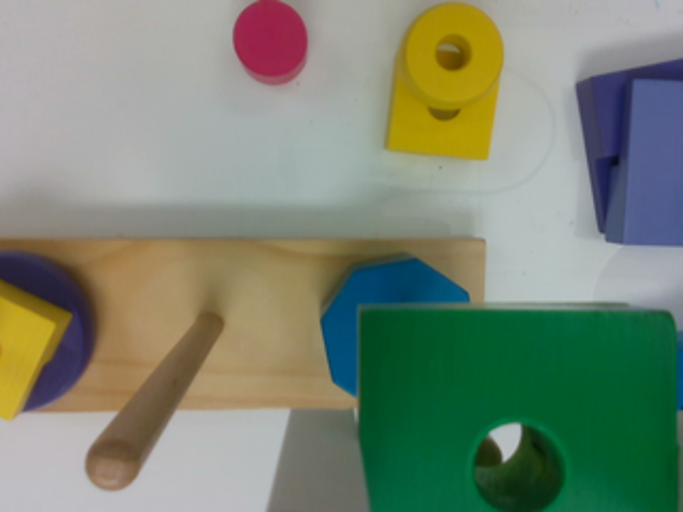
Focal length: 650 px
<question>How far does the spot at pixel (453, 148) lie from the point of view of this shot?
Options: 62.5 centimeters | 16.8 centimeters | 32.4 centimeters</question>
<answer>32.4 centimeters</answer>
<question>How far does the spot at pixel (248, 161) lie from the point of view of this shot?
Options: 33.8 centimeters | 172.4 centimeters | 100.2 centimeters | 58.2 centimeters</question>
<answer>33.8 centimeters</answer>
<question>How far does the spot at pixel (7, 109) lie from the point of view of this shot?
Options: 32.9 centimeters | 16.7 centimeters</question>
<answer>32.9 centimeters</answer>
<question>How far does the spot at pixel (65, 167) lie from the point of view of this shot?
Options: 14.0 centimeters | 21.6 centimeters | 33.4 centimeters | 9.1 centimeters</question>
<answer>33.4 centimeters</answer>
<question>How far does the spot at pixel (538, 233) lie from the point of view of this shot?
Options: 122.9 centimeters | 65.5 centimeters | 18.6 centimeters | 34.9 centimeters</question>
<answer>34.9 centimeters</answer>
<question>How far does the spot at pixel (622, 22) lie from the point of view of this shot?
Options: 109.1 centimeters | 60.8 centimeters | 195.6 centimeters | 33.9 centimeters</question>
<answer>33.9 centimeters</answer>
